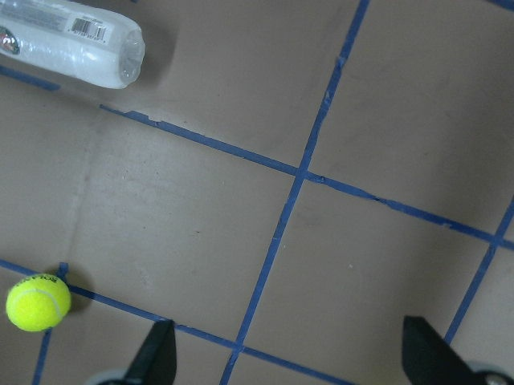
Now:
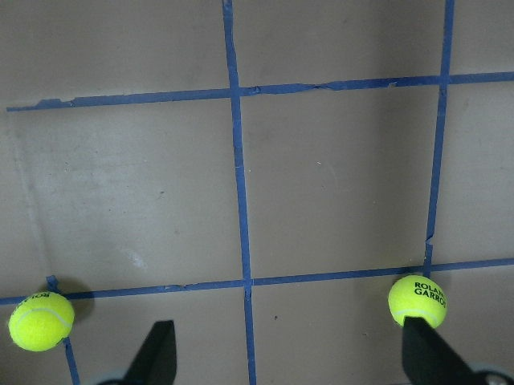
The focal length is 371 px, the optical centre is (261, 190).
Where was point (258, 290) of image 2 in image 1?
[244, 359]
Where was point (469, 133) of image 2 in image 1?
[502, 298]
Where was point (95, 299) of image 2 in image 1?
[93, 301]
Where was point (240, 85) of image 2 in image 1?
[309, 169]
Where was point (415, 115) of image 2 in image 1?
[457, 261]
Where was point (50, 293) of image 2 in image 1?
[58, 280]
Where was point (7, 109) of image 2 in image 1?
[100, 106]
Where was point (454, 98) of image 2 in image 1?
[500, 260]
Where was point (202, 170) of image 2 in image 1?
[242, 228]
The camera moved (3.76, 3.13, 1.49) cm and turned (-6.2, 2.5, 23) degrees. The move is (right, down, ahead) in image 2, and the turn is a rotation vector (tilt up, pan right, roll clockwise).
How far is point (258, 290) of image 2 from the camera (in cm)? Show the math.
Same point in image 1: (244, 359)
Lens distortion: small
Corrected for the turn = (244, 359) rotated by (6.2, -2.5, -23) degrees = (286, 310)
Parallax in x = 286 − 258 = 28 px
Pixels from centre = 286 − 261 = 25 px
Depth = (focal length × move right − pixels from centre × move ahead) / parallax = (371 × 3.76 − 25 × 1.49) / 28 = (1394.96 − 37.25) / 28 = 1357.71 / 28 = 48.5 cm
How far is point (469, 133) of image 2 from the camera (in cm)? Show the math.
Same point in image 1: (502, 298)
Lens distortion: small
Corrected for the turn = (502, 298) rotated by (6.2, -2.5, -23) degrees = (492, 160)
Parallax in y = 160 − 133 = 27 px
Pixels from centre = 160 − 190 = -30 px
Depth = (focal length × move down − pixels from centre × move ahead) / parallax = (371 × 3.13 − (-30) × 1.49) / 27 = (1161.23 − (-44.7)) / 27 = 1205.93 / 27 = 44.7 cm
